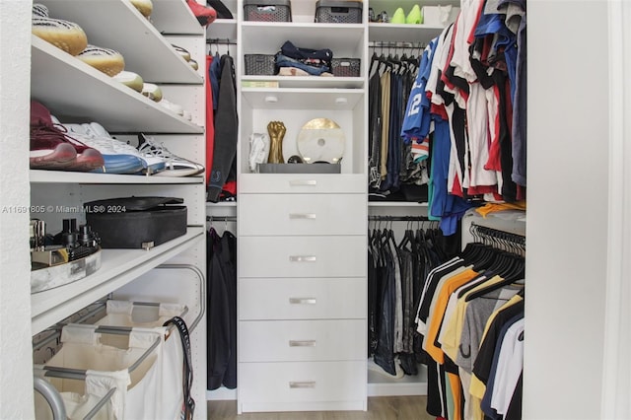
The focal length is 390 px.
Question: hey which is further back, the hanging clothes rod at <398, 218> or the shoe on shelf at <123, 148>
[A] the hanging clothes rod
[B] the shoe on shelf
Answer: [A] the hanging clothes rod

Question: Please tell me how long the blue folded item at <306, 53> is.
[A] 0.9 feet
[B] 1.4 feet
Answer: [A] 0.9 feet

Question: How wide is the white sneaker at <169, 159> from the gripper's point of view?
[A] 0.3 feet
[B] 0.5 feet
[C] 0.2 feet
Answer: [A] 0.3 feet

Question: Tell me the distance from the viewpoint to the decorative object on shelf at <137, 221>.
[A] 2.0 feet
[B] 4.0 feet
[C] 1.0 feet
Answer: [B] 4.0 feet

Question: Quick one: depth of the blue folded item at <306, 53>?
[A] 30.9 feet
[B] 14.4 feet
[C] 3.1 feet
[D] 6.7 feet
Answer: [D] 6.7 feet

